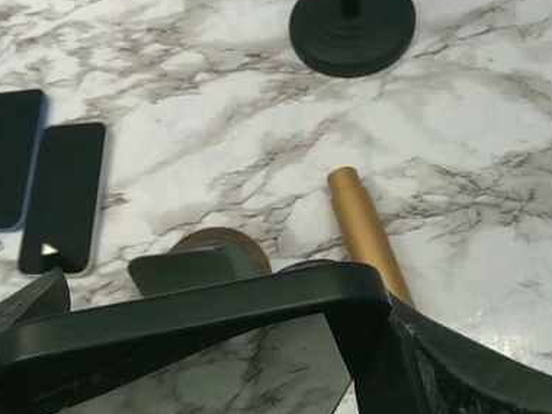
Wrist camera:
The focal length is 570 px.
Could you check which is nearer to the camera, the gold rod located at (369,233) or the little brown-based stand located at (204,259)? the little brown-based stand
Quick sanity check: the surface at (420,86) more than 30 centimeters out from the camera? Yes or no? yes
I want to know how far the phone located at (198,392) is from the surface at (32,109). (in cm) 49.2 centimeters
What's the camera's distance to the phone located at (198,392) in cm? 11.7 centimeters
Check whether the distance from the camera to the surface at (32,109) exceeds 40 centimeters. Yes or no? yes
